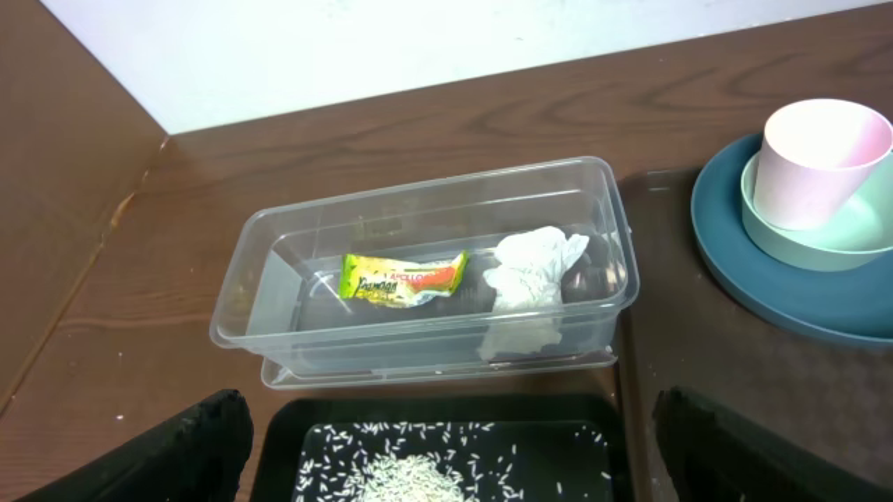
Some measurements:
- which one's closer to the fingertips, the yellow-green-orange snack wrapper or the rice-strewn black tray near [553, 434]?
Options: the yellow-green-orange snack wrapper | the rice-strewn black tray
- the rice-strewn black tray
- How should the gripper move laterally to back off from the white tissue: to the right or to the left?
Options: left | right
- left
- Would moving right or moving left take the gripper away from the cup?
Options: left | right
- left
- Quick check: if the gripper pushes 17 cm straight ahead, do the fingertips stop short of the cup?
Options: Yes | No
- Yes
- Would advancing the gripper 10 cm along its pointing direction carry the fingertips beyond the point level with the white tissue?
Options: Yes | No
- No
- On the screen, which way vertically is the white tissue from the cup? Up or down?
Options: down | up
- down
